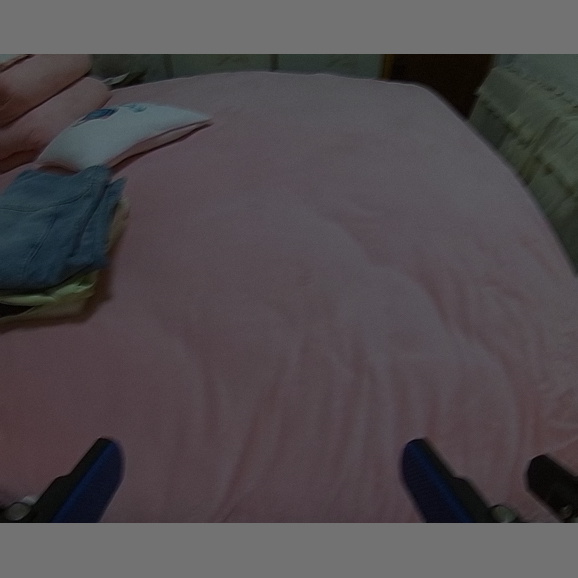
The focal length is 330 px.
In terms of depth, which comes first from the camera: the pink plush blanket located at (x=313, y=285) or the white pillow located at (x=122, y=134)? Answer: The pink plush blanket is the nearer one.
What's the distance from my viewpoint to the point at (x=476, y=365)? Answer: Estimated at 17.6 inches.
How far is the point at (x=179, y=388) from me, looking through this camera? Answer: That's 15.9 inches.
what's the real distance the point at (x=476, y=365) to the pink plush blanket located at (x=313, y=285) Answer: It comes to 11.4 inches.
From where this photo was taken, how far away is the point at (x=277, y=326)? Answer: The camera is 18.6 inches from the point at (x=277, y=326).
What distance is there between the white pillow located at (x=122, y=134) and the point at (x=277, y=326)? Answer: It comes to 25.6 inches.
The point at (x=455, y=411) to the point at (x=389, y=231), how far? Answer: The distance is about 13.6 inches.
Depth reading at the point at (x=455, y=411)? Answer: Estimated at 15.8 inches.
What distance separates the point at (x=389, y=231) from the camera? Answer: Somewhere near 23.9 inches.
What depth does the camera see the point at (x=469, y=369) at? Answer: That's 17.5 inches.
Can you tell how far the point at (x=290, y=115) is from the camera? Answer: Looks like 36.6 inches.
